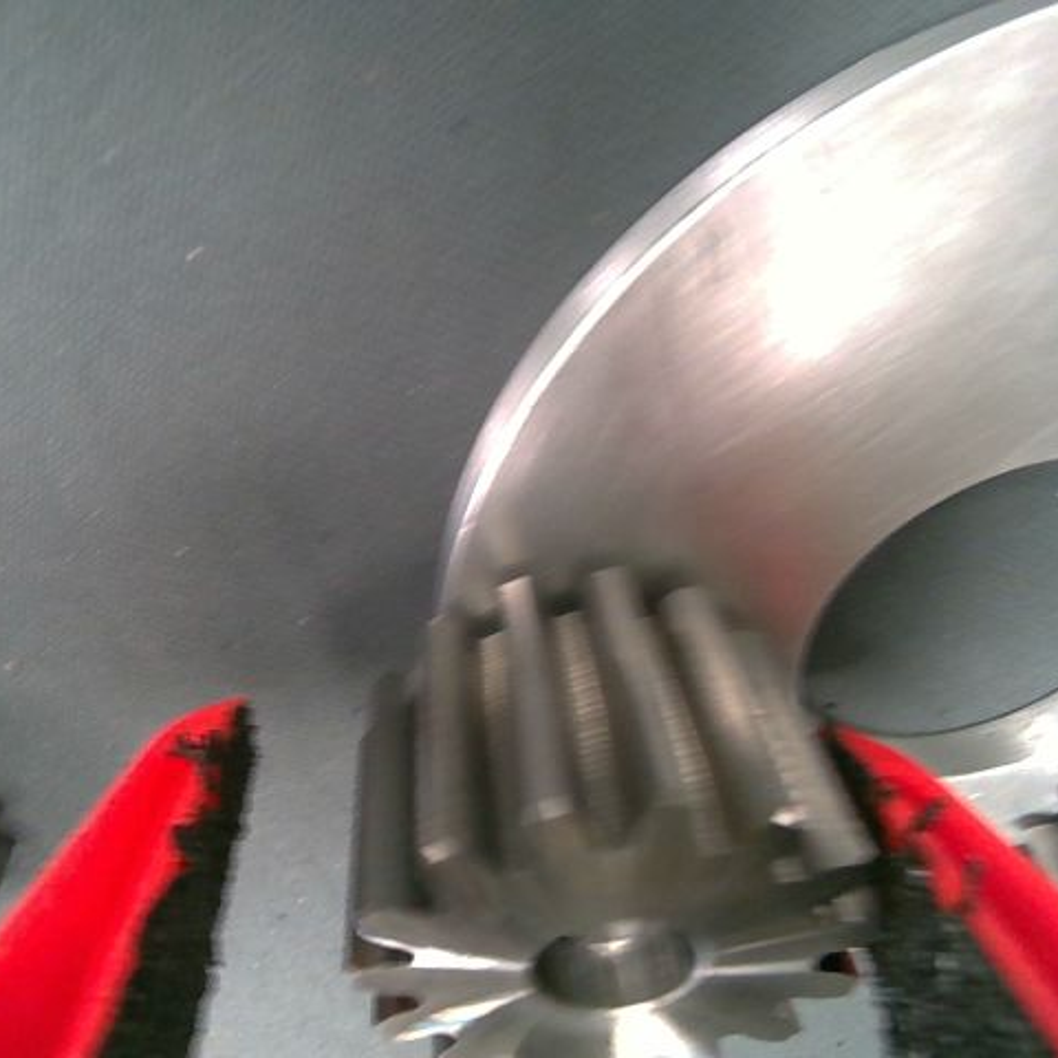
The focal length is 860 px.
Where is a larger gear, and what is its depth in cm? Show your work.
Pixel: (611, 860)
Edge pixels: (360, 813), (851, 813)
Span in the image = 851 − 360 = 491 px
Physical span ≈ 4.3 cm
Depth = focal length × physical span / span in the image = 860 × 4.3 / 491 = 7.5 cm
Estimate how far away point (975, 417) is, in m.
0.09
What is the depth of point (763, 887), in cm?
7.4
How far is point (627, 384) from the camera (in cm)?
8.4
